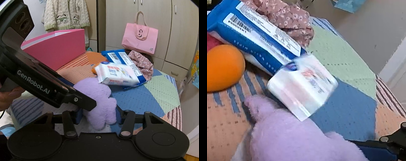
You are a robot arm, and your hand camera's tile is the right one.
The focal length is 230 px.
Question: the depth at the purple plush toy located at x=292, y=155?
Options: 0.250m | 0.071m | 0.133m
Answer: 0.133m

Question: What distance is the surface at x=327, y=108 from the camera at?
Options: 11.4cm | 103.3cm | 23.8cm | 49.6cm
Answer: 23.8cm

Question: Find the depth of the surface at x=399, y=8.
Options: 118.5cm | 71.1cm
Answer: 71.1cm

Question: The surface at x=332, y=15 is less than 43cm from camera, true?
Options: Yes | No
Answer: No

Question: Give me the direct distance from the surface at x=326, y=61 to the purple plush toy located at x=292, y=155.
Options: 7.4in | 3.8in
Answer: 7.4in

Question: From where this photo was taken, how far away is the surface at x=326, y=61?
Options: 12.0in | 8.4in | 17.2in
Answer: 12.0in

